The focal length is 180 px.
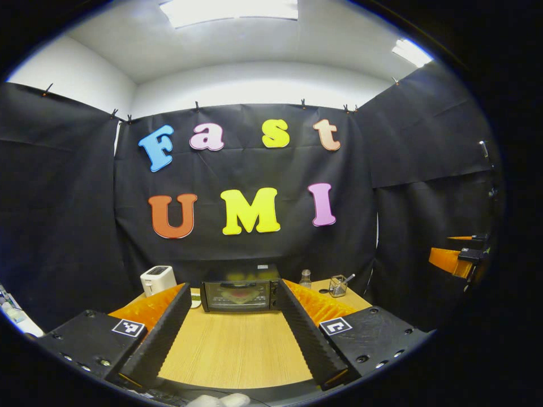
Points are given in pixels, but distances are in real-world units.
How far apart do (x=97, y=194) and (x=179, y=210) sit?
1.692 ft

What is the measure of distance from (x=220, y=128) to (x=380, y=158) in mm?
1080

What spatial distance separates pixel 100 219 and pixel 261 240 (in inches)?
36.65

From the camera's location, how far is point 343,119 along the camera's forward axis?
1.172 meters

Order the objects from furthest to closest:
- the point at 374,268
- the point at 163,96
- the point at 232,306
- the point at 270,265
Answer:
the point at 163,96 → the point at 374,268 → the point at 270,265 → the point at 232,306

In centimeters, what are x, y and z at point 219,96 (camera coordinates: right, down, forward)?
(-41.0, -110.0, 130.7)

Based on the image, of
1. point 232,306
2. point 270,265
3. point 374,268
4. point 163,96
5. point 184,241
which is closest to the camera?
point 232,306

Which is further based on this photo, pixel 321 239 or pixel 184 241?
pixel 321 239

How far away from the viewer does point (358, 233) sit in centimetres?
108.2

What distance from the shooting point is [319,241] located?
1051 mm

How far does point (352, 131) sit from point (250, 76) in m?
1.125

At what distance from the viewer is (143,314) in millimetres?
69

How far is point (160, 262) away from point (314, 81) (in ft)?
6.468

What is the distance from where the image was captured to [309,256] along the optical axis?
1032 millimetres

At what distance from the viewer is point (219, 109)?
3.468 ft

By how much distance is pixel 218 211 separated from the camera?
98.8 cm

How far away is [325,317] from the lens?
0.084 metres

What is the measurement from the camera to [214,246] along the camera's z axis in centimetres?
94.1

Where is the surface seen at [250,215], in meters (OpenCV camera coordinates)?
(-0.116, 0.075, 1.019)

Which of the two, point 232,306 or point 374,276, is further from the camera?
point 374,276

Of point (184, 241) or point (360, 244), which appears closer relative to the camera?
point (184, 241)

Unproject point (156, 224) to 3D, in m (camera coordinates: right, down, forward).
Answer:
(-0.652, 0.140, 0.875)

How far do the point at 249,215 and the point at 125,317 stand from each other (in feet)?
3.151
